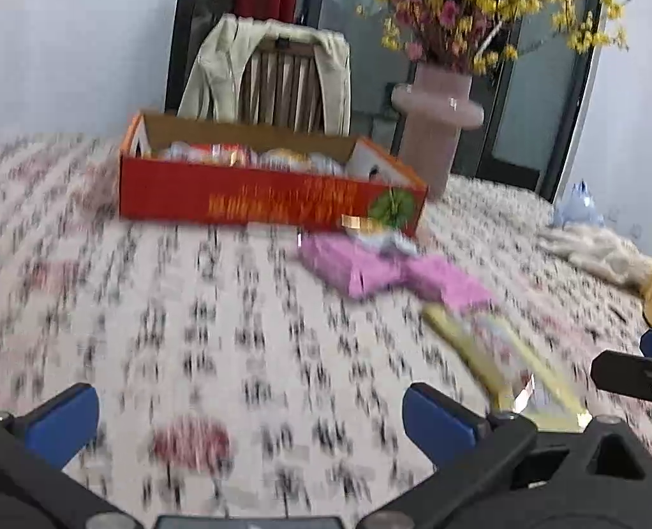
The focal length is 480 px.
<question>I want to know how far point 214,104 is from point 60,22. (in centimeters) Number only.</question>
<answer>85.4</answer>
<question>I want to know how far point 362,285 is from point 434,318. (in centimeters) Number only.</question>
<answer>6.4</answer>
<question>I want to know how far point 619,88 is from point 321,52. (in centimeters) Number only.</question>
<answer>208.6</answer>
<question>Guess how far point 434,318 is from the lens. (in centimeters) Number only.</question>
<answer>37.3</answer>
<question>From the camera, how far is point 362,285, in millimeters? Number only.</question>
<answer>383</answer>
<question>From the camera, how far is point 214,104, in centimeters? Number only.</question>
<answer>124.2</answer>
